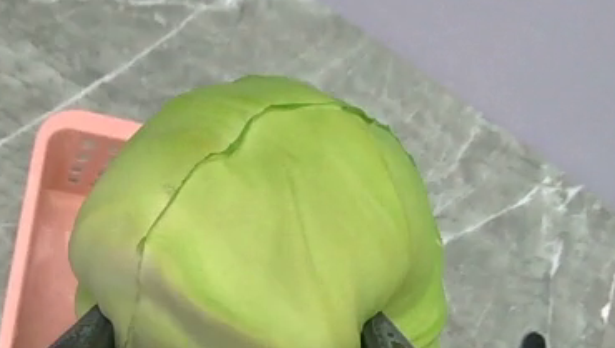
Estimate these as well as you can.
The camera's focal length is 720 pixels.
What distance is the spot at pixel column 354, row 55 from the camera at? Use a full sentence.

The camera is separated from the spot at pixel column 354, row 55 by 531 millimetres.

What distance is the spot at pixel column 547, row 262 from the camera at? Use a full sentence.

The camera is separated from the spot at pixel column 547, row 262 by 549 millimetres.

What distance is the spot at pixel column 39, row 72 from the camera at? Use a full sentence.

The camera is separated from the spot at pixel column 39, row 72 by 423 millimetres.

What distance is the spot at pixel column 160, row 250 from the camera at? Use a full sentence.

The camera is separated from the spot at pixel column 160, row 250 by 116 millimetres.

What distance is the spot at pixel column 24, row 164 from the camera at? Use a full sentence.

The camera is separated from the spot at pixel column 24, row 164 by 402 millimetres.

What distance is the spot at pixel column 37, row 283 from the camera at? Use a full sentence.

The camera is separated from the spot at pixel column 37, row 283 by 376 millimetres.

what depth is the spot at pixel column 238, row 308 at
Use a full sentence.

Looking through the camera, the spot at pixel column 238, row 308 is about 113 millimetres away.

